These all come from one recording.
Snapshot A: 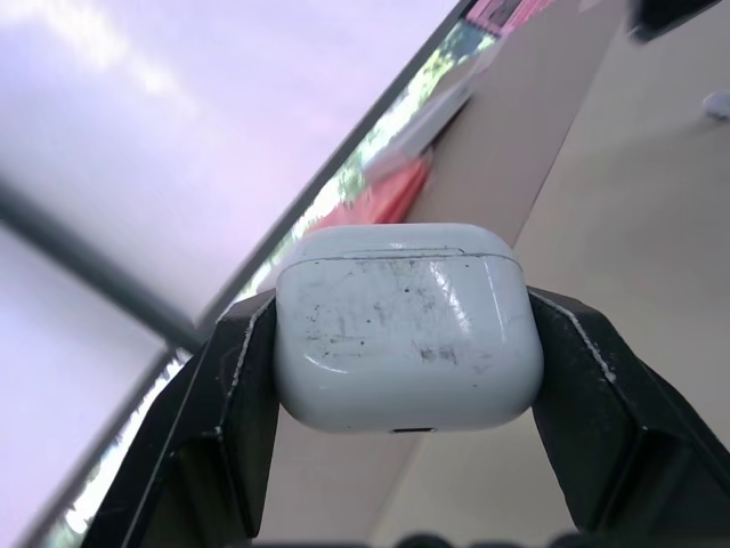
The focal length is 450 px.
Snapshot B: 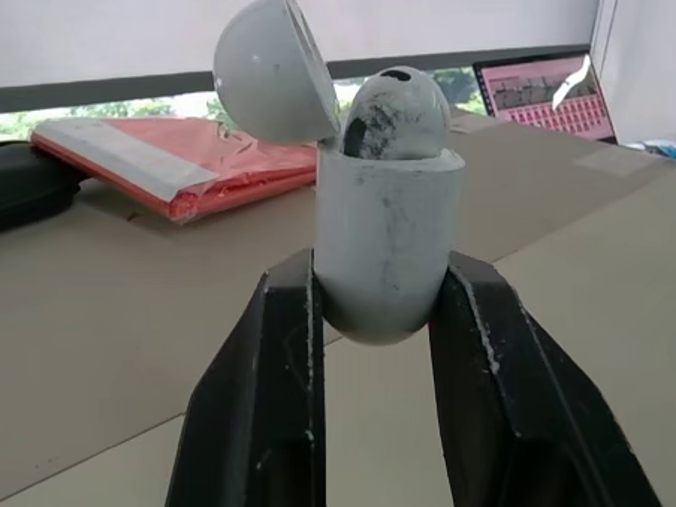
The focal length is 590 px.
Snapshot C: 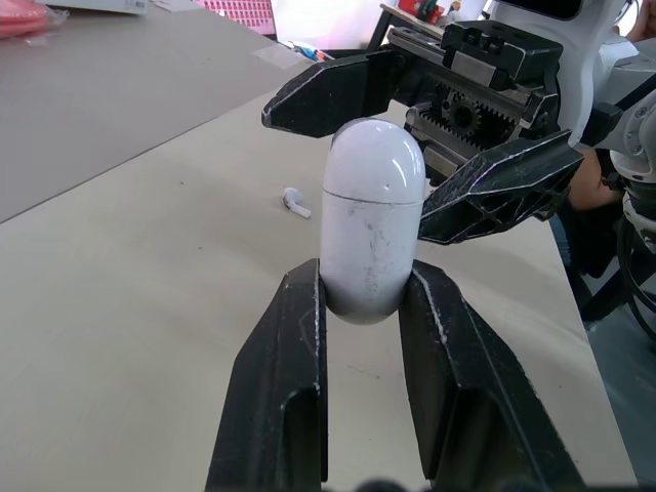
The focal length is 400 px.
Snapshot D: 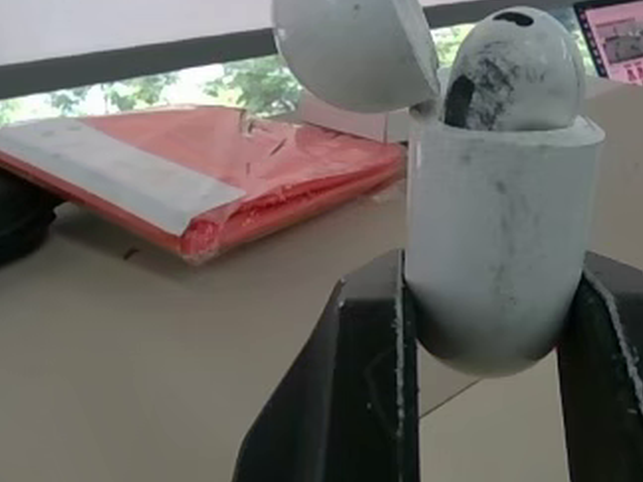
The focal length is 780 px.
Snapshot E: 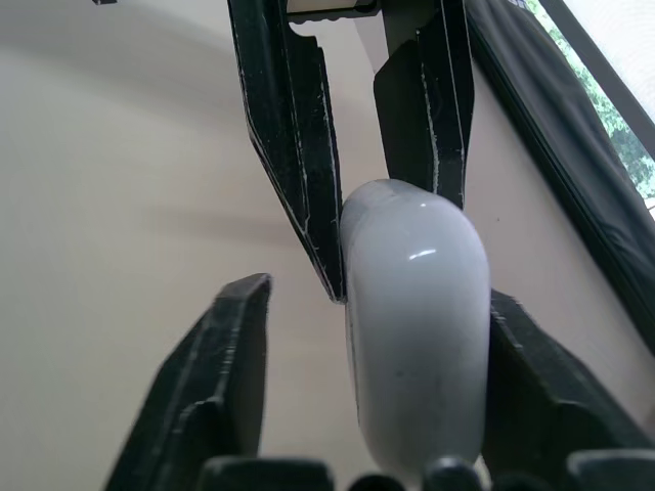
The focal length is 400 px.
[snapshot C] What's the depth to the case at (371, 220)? Roughly 3.1 inches
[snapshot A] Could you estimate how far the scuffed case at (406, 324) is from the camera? Roughly 3.2 inches
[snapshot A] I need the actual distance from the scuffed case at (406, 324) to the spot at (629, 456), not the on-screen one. Roughly 1.5 inches
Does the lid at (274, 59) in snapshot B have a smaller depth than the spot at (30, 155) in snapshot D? Yes
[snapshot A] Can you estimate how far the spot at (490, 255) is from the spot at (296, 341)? Roughly 1.7 inches
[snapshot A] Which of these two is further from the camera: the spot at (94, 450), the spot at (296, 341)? The spot at (94, 450)
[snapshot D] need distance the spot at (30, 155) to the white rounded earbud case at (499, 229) Roughly 16.5 inches
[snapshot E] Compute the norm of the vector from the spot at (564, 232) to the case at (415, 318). Roughly 14.1 inches
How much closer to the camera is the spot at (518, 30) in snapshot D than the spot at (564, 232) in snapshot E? 11.0 inches
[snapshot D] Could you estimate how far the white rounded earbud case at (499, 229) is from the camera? Roughly 3.1 inches
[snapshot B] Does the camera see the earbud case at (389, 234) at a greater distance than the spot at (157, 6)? No
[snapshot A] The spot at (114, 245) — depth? Roughly 28.1 inches
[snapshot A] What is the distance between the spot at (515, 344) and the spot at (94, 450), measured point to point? Roughly 30.3 inches
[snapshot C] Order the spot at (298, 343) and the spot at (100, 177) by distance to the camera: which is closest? The spot at (298, 343)
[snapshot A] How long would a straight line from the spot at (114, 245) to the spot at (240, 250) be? Roughly 7.7 inches
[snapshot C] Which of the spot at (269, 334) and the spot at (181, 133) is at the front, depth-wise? The spot at (269, 334)
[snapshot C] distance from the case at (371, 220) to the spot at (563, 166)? Roughly 3.3 inches
